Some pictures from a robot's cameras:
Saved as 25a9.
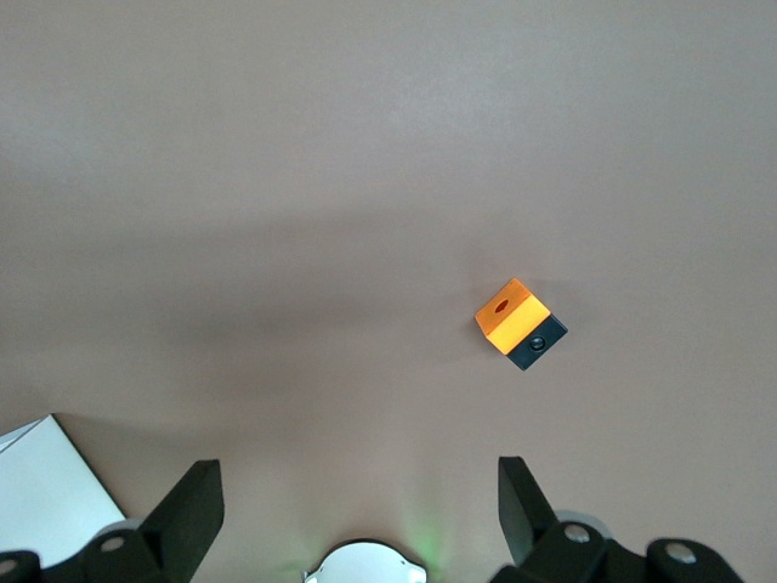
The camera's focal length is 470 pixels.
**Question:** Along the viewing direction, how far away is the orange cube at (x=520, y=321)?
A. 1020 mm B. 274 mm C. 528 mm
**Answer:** C. 528 mm

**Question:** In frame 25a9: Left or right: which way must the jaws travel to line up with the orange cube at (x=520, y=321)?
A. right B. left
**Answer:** A. right

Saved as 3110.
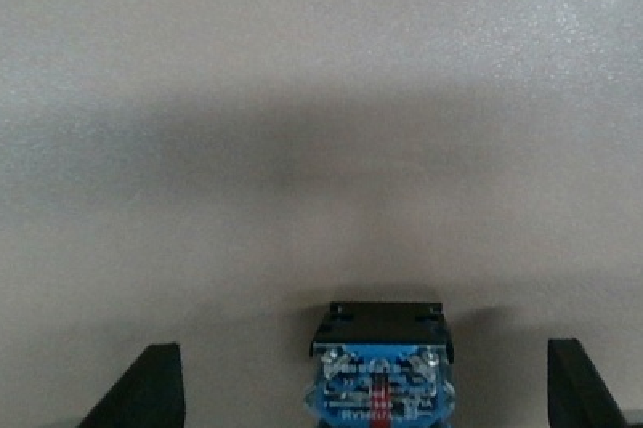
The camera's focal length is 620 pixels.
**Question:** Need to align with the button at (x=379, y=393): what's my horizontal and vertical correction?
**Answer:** 4 mm right, 2 mm down

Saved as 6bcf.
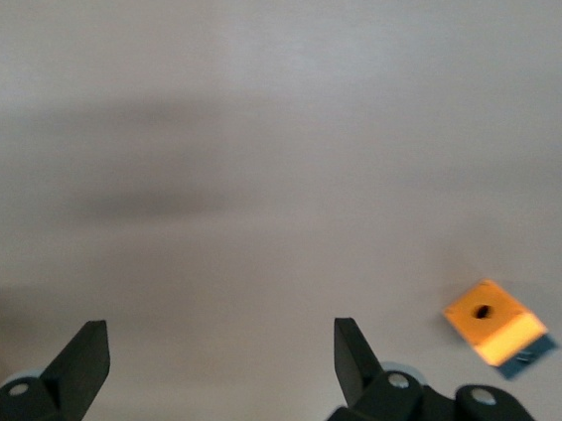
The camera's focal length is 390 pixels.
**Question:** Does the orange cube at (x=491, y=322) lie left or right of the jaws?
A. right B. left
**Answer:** A. right

